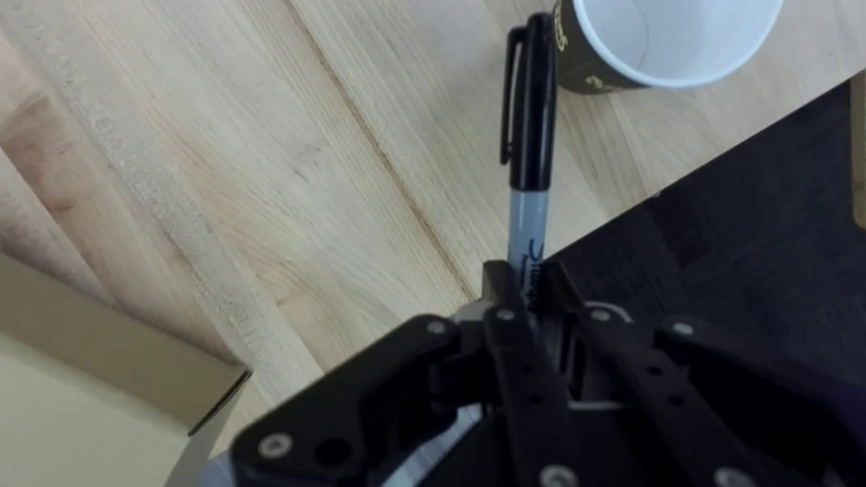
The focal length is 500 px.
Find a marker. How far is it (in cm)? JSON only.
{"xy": [528, 107], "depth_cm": 14.3}
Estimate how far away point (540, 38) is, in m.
0.14
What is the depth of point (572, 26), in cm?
21.7
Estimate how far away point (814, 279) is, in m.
1.26
